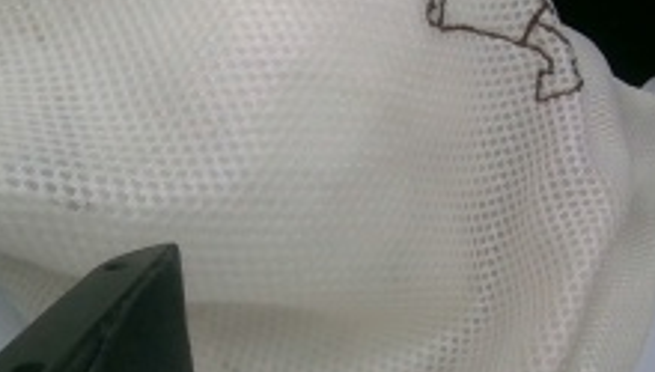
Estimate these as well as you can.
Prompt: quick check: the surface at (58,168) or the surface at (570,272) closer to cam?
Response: That's the surface at (58,168).

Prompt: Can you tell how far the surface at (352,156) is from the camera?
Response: Close to 0.191 meters.

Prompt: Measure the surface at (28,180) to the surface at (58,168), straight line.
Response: Just about 0.008 meters.

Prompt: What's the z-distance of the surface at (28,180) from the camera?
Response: It's 0.167 meters away.

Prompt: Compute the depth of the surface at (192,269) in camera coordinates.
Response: It's about 0.180 meters away.

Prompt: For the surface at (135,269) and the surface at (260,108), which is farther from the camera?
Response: The surface at (260,108), by depth.

